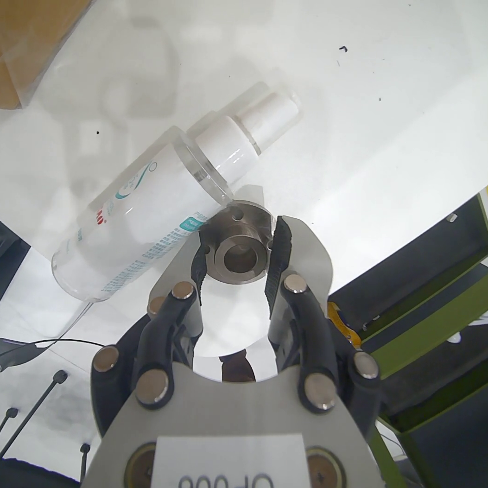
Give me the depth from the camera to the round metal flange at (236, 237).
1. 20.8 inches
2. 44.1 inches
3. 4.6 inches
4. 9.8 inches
3
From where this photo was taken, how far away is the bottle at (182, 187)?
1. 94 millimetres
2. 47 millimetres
1
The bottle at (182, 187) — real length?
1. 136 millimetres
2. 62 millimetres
1
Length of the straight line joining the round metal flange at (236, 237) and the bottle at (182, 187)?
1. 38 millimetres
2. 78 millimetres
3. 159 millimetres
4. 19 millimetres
1
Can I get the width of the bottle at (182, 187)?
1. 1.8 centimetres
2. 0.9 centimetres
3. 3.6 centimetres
3
